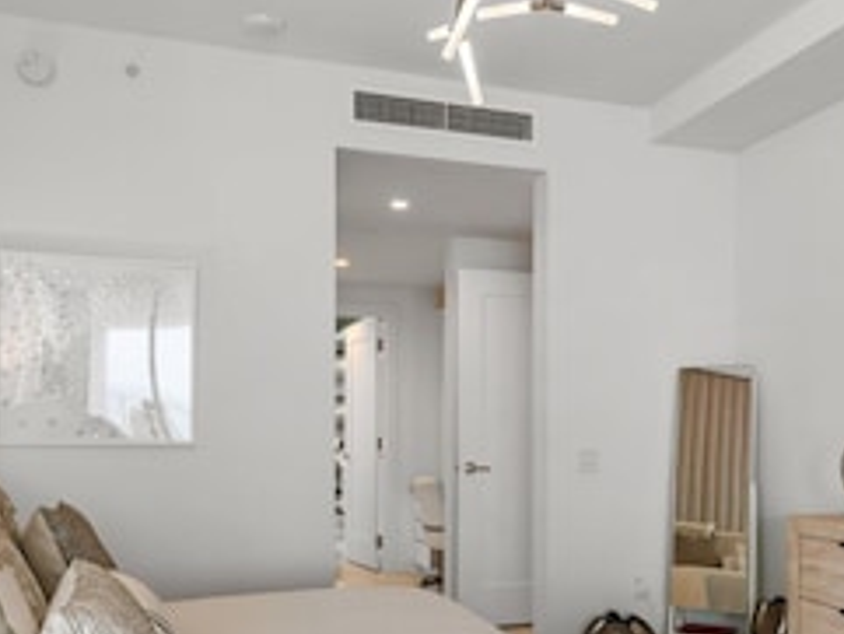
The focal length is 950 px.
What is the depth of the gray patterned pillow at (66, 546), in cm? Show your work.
Edge pixels: (26, 518), (116, 567)
Real size ≈ 23.9 cm
Apparent size = sqrt((116 - 26)^2 + (567 - 518)^2) = 102 px
Distance from the camera = focal length * real size / apparent size = 950 * 23.9 / 102 = 222.6 cm
